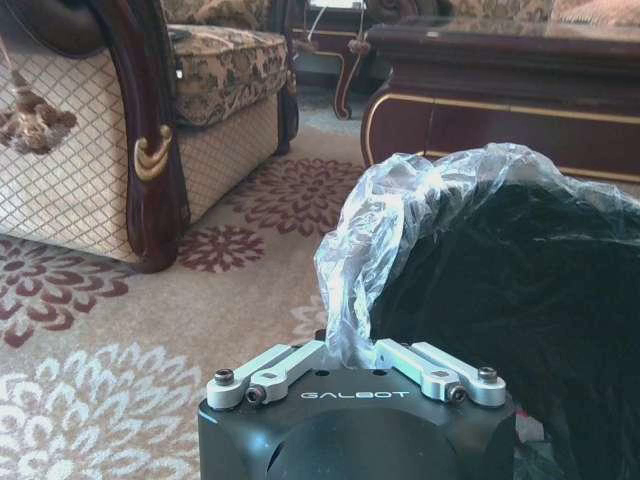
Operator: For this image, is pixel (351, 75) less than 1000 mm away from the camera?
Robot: no
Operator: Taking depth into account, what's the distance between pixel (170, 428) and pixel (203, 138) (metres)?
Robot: 0.662
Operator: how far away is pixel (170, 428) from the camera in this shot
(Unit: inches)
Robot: 22.9
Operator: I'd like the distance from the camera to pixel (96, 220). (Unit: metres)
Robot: 0.774
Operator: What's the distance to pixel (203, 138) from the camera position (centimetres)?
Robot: 96.6
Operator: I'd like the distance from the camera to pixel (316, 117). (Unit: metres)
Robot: 2.068
